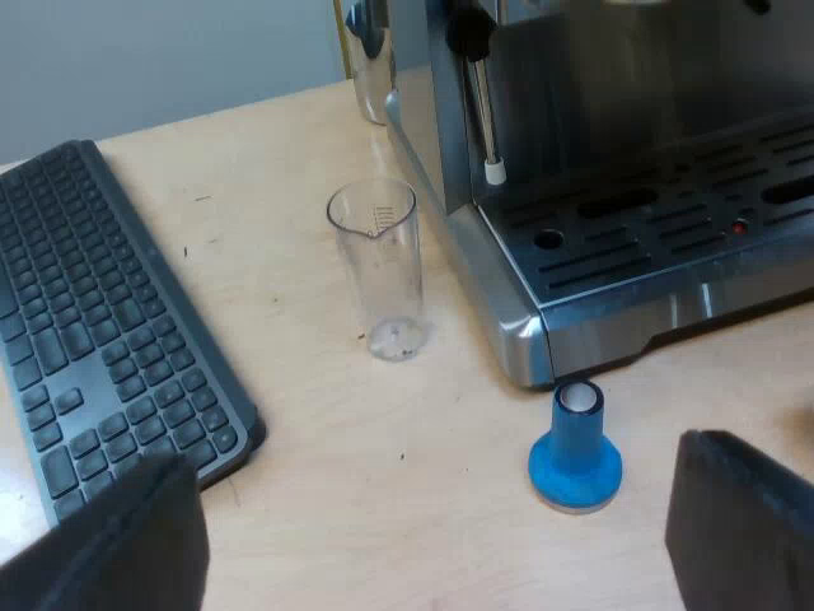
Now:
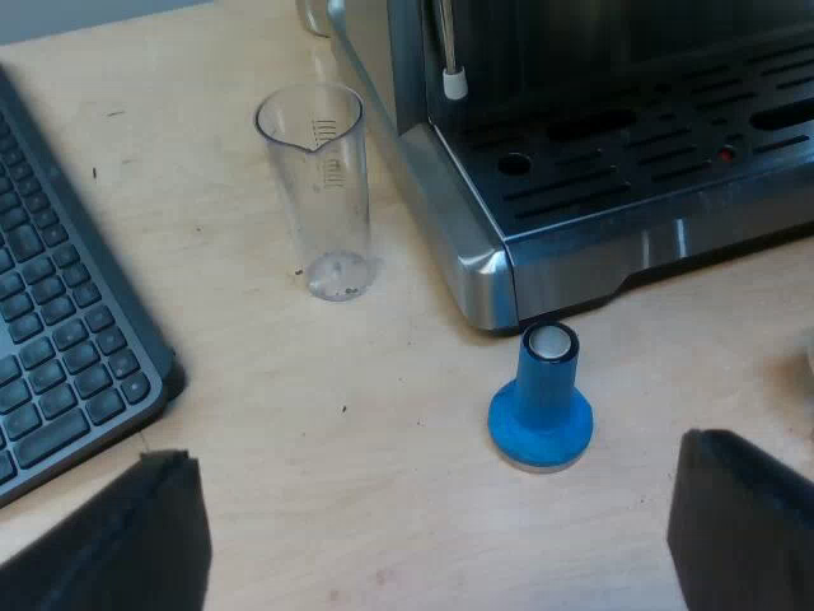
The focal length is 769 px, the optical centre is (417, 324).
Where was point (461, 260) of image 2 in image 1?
[502, 325]
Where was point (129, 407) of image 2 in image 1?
[219, 456]
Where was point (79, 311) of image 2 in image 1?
[176, 373]
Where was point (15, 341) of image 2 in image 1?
[123, 400]
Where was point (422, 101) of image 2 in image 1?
[467, 184]
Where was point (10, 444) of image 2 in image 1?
hidden
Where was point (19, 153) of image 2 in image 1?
[122, 236]
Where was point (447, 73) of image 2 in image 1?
[488, 163]
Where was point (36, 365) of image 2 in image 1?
[141, 421]
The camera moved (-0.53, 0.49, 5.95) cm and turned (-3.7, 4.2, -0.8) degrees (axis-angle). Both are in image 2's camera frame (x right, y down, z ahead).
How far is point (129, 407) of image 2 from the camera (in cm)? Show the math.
Match in image 1: (219, 456)
Lens distortion: small
Without the rotation = (219, 456) rotated by (3.7, -4.2, 0.8) degrees = (158, 404)
Disparity in x = 158 - 129 = 29 px
Pixels from centre = 158 - 417 = -259 px
Depth = (focal length × move right - pixels from centre × move ahead) / disparity = (769 × (-0.53) - (-259) × 5.95) / 29 = (-407.57 - (-1541.05)) / 29 = 1133.48 / 29 = 39.1 cm
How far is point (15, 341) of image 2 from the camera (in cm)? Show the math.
Match in image 1: (123, 400)
Lens distortion: small
Without the rotation = (123, 400) rotated by (3.7, -4.2, 0.8) degrees = (57, 347)
Disparity in x = 57 - 15 = 42 px
Pixels from centre = 57 - 417 = -360 px
Depth = (focal length × move right - pixels from centre × move ahead) / disparity = (769 × (-0.53) - (-360) × 5.95) / 42 = (-407.57 - (-2142)) / 42 = 1734.43 / 42 = 41.3 cm
